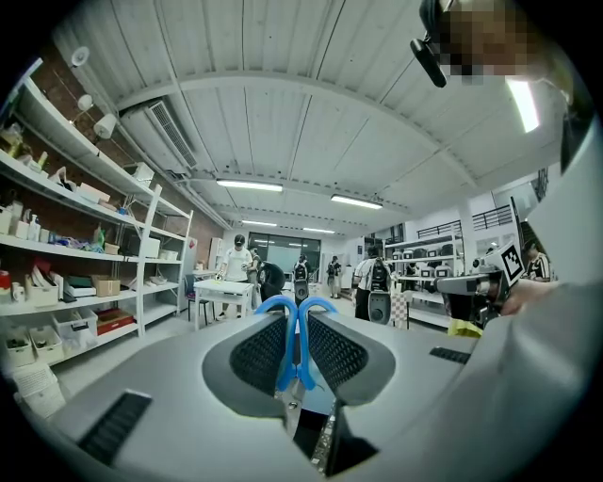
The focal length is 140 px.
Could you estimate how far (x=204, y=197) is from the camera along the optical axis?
3580mm

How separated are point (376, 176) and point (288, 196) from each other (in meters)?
2.038

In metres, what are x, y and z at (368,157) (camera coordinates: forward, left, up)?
(1.894, -1.132, 1.304)

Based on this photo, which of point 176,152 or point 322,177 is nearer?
point 176,152

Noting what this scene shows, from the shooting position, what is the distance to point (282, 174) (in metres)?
2.576

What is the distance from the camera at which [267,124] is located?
58.69 inches

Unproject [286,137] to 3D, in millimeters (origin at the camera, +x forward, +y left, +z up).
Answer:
(1710, 138, 1430)

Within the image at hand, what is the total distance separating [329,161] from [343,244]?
11.555 ft

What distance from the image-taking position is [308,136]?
1674 mm

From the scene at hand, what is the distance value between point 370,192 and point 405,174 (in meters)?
0.878

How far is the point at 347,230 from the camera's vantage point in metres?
4.793

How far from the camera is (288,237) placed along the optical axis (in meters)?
4.885

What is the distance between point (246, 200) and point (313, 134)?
2.740m

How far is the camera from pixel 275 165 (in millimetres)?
2315

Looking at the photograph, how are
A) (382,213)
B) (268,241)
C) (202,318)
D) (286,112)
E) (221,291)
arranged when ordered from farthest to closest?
(268,241) → (382,213) → (202,318) → (221,291) → (286,112)

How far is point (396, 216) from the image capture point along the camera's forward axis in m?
3.879

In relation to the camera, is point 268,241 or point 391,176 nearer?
point 391,176
